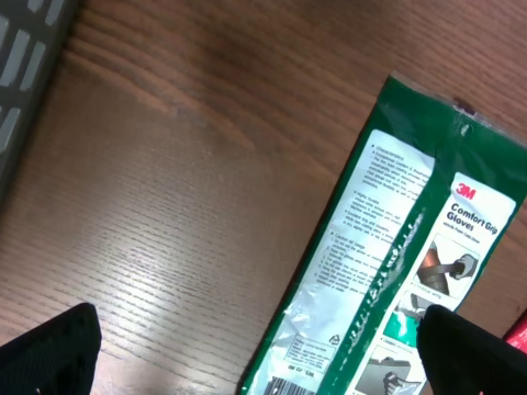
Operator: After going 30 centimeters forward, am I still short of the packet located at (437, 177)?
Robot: No.
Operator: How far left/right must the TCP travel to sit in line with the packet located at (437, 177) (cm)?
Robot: right 13.0
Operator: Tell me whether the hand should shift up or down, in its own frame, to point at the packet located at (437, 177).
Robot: down
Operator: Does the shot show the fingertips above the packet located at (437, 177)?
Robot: No.
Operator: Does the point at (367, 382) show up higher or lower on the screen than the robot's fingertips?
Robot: Lower.
